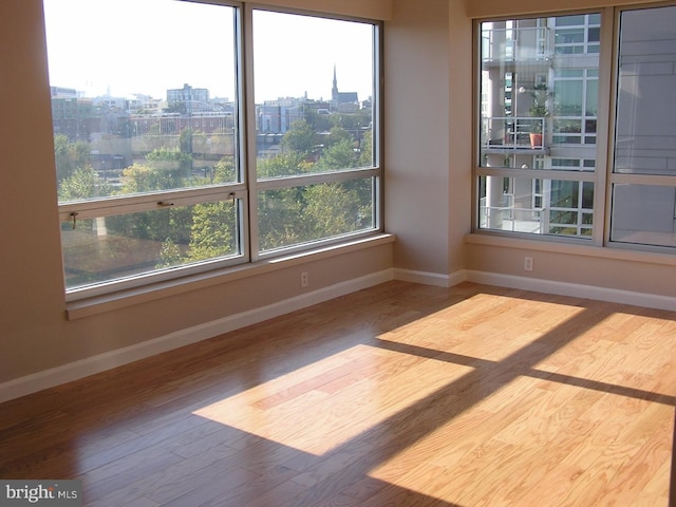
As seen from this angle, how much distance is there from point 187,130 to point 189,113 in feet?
0.33

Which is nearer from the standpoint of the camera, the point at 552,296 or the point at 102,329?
the point at 102,329

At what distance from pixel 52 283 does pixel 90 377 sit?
545 millimetres

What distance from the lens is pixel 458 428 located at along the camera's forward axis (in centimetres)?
352

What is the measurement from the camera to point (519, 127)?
6.00m

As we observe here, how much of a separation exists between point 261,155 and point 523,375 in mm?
2211

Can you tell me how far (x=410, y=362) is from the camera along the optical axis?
438 cm

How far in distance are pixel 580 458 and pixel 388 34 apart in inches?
151

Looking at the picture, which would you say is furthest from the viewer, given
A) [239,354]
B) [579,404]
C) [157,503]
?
[239,354]

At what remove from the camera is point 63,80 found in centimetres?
405

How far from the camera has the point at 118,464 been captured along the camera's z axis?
10.5ft

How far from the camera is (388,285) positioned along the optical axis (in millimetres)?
6172

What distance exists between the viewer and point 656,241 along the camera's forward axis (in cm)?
551

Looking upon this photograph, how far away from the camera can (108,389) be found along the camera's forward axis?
158 inches

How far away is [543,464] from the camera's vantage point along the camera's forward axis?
316 cm

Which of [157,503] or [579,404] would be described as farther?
[579,404]

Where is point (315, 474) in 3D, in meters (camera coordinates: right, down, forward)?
(-0.09, 0.86, 3.09)

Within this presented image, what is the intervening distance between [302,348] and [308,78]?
1.96 metres

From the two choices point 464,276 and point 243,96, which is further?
point 464,276

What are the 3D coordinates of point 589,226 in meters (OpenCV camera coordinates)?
(1.82, -0.19, 5.77)

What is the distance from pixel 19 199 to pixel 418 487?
232cm

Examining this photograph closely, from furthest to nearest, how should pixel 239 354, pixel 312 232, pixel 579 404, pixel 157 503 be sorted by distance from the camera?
pixel 312 232
pixel 239 354
pixel 579 404
pixel 157 503

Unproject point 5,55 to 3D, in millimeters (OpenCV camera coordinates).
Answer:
(-1541, -919, 3695)
